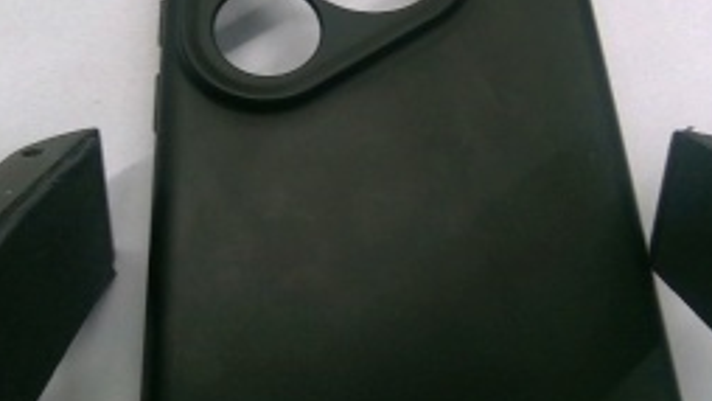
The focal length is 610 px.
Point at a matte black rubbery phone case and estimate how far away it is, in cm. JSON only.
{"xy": [405, 332], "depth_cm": 9.0}
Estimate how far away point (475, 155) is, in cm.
10.0
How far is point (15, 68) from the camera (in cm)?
10.9
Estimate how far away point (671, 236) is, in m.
0.084
